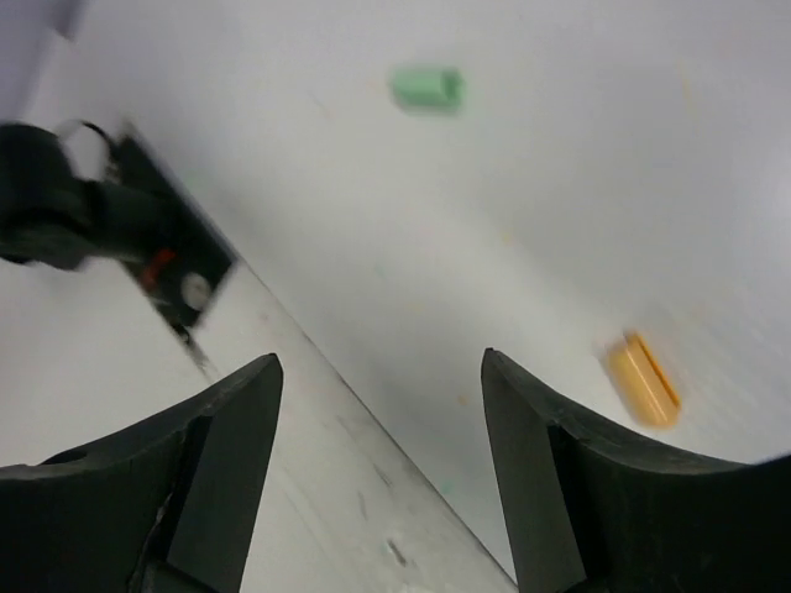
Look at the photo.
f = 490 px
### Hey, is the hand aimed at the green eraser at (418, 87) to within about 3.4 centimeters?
Yes

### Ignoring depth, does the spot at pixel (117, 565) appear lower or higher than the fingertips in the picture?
Lower

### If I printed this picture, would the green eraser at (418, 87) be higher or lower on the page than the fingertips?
Higher

